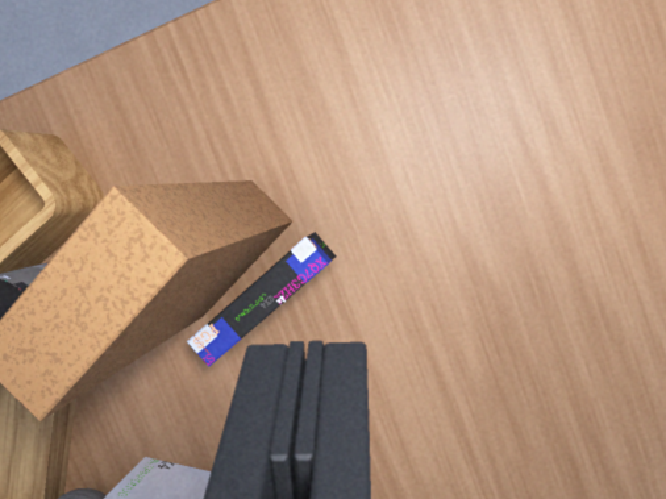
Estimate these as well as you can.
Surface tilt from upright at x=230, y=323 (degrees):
90 degrees
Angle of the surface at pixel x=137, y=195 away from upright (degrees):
0 degrees
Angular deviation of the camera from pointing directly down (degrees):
11 degrees
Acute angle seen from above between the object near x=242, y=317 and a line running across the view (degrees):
41 degrees
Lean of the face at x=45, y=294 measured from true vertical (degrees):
90 degrees
